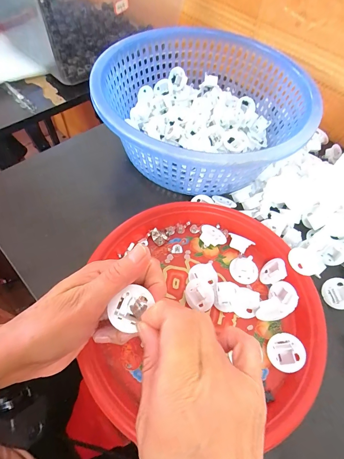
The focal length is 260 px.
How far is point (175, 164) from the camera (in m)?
0.310
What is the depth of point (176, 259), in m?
0.262
